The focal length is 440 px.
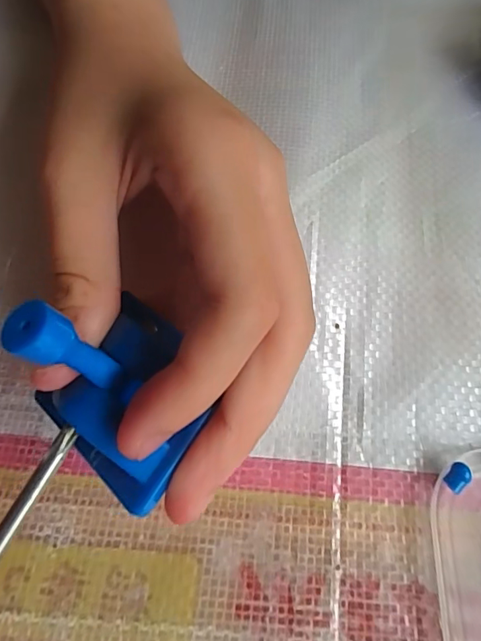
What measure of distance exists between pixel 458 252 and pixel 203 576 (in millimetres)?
126

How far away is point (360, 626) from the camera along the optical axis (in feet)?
0.466

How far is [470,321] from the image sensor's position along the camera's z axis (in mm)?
155

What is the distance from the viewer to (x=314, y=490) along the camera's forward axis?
0.147 metres

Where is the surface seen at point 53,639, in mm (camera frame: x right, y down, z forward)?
(-45, 70, 139)

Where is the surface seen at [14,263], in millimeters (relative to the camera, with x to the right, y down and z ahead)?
(-76, -23, 152)

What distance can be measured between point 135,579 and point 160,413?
0.064m

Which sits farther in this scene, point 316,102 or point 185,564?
point 316,102

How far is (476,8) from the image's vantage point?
175 millimetres

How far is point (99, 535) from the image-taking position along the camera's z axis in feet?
0.466

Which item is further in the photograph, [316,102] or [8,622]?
[316,102]

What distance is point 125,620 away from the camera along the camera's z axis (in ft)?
0.459

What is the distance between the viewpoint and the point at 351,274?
15.5 cm

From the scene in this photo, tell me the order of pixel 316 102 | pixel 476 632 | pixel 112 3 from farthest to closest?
1. pixel 316 102
2. pixel 476 632
3. pixel 112 3

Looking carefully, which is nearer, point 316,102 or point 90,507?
point 90,507

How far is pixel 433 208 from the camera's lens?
162mm

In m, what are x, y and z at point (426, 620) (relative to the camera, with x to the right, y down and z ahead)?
(0.049, 0.070, 0.143)

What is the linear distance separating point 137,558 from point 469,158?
175 millimetres

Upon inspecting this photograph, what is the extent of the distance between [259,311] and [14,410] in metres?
0.091

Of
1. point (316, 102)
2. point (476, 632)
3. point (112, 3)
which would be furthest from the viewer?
point (316, 102)

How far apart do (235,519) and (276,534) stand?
0.039ft

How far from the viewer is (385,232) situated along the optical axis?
158mm
